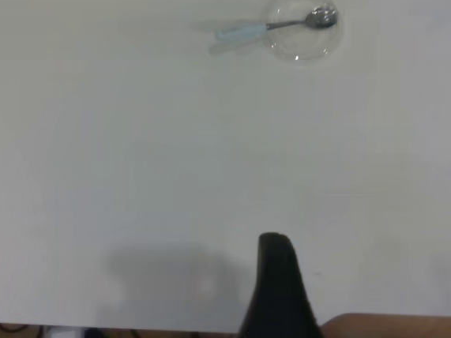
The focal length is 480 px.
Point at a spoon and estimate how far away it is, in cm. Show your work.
Position in the image: (323, 17)
Opposite edges: (221, 41), (338, 14)
Size in pixels = √((338 − 221)² + (41 − 14)²) = 120 px
True size ≈ 13.3 cm
Depth = focal length × true size / size in pixels = 480 × 13.3 / 120 = 53.2 cm
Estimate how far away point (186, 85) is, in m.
0.53
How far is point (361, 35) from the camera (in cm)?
53.9
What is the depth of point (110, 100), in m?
0.53
